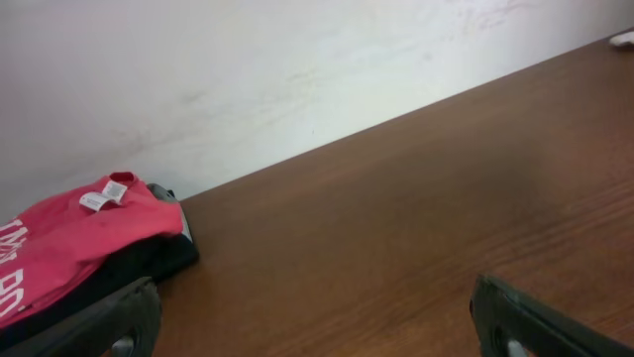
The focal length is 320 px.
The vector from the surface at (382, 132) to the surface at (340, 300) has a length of 39.0cm.
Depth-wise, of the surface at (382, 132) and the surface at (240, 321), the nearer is the surface at (240, 321).
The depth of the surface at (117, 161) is 56.3cm.
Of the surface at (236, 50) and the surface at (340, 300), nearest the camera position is the surface at (340, 300).
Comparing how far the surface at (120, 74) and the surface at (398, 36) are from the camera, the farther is the surface at (398, 36).
